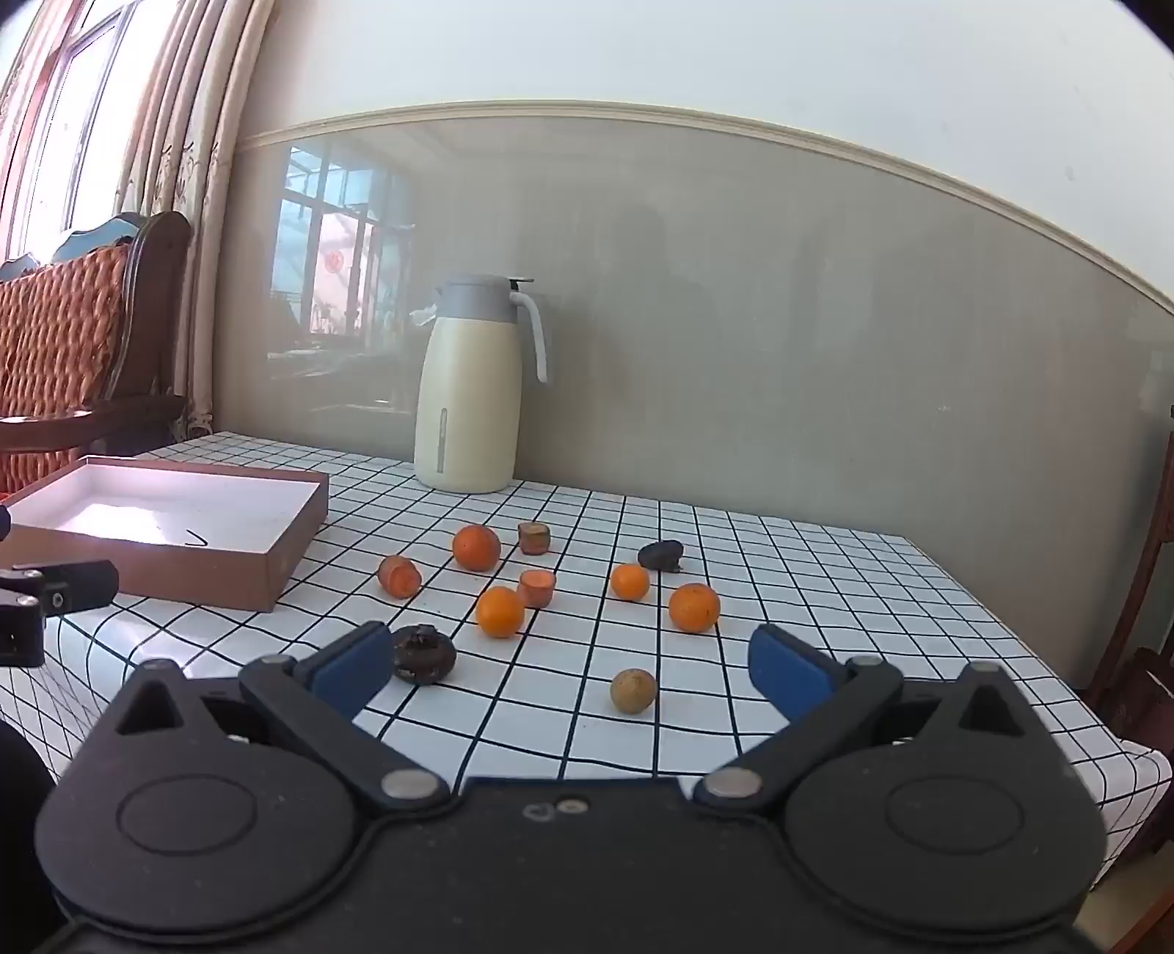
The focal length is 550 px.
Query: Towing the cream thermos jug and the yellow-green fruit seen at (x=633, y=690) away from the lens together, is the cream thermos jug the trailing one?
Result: no
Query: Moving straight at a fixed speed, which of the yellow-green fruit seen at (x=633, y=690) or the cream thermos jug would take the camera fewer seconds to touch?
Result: the yellow-green fruit
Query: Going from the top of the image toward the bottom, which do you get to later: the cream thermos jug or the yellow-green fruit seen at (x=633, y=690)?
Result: the yellow-green fruit
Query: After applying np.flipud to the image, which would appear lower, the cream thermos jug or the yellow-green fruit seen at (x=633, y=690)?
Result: the cream thermos jug
